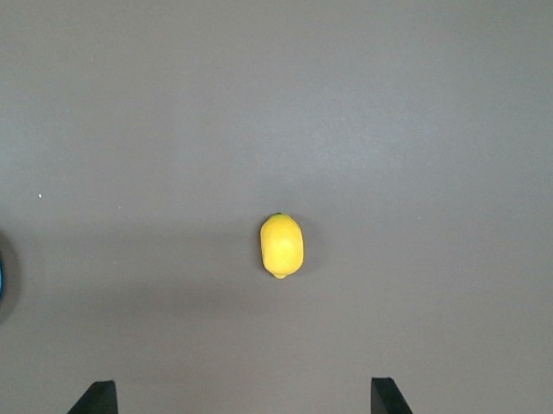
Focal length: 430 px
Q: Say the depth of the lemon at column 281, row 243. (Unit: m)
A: 0.58 m
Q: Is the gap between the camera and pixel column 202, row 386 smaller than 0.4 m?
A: Nope
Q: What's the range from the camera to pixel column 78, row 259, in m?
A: 0.63 m
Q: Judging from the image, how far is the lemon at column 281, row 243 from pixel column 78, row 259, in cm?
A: 31 cm
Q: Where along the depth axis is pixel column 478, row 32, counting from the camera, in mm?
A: 614 mm
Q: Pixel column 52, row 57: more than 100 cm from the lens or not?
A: Nope
